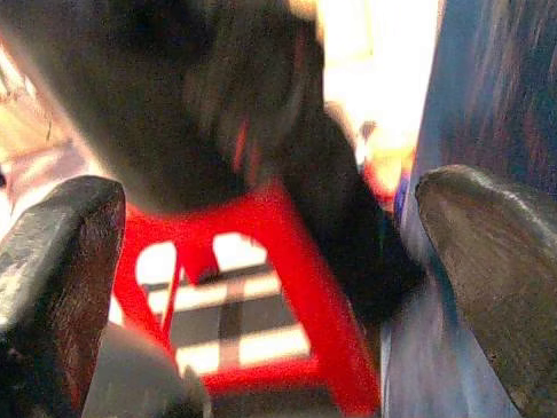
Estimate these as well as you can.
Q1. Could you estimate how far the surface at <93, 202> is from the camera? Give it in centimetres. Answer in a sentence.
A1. The surface at <93, 202> has a depth from the camera of 7.8 cm.

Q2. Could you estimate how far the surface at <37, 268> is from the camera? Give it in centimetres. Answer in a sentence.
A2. The surface at <37, 268> has a depth from the camera of 5.9 cm.

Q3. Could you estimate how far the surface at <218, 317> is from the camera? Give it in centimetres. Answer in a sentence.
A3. The surface at <218, 317> has a depth from the camera of 111.2 cm.

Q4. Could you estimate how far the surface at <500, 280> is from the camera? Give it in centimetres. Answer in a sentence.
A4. The surface at <500, 280> has a depth from the camera of 7.8 cm.

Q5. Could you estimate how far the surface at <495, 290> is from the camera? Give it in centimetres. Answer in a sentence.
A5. The surface at <495, 290> has a depth from the camera of 8.0 cm.

